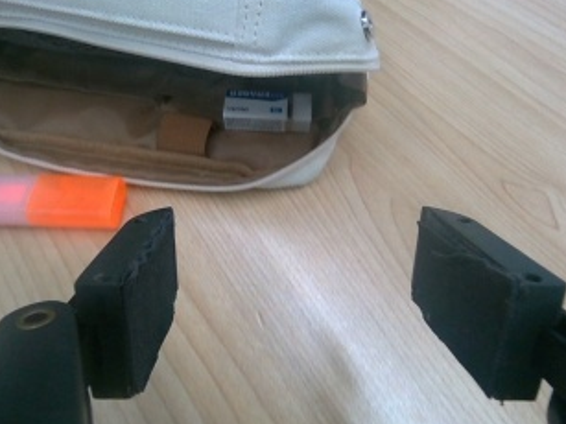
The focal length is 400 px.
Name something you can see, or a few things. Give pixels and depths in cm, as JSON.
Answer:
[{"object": "orange highlighter", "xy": [0, 201], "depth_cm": 17.1}, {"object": "eraser", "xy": [268, 111], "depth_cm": 19.3}]

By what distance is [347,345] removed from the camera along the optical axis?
16.1 centimetres

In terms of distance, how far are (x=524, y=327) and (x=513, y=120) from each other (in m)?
0.182

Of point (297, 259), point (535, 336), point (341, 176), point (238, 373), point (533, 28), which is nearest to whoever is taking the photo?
point (535, 336)

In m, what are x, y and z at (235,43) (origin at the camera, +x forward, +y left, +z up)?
(0.144, 0.018, 0.061)

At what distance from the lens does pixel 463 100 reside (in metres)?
0.223

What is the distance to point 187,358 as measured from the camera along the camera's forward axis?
157 millimetres

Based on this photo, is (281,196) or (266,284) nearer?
(266,284)

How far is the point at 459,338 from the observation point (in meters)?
0.081

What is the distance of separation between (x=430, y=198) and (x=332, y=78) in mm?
76

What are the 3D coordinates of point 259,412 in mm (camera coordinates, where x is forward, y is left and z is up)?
(149, 9, -75)

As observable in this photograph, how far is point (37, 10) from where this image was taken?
0.516 ft

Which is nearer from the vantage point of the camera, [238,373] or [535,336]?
[535,336]

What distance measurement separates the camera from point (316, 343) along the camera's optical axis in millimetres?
161

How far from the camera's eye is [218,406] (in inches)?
5.89

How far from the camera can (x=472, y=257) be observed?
7.6 centimetres

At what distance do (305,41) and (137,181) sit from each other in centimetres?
9.9

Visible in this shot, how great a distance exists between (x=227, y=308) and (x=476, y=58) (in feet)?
0.661
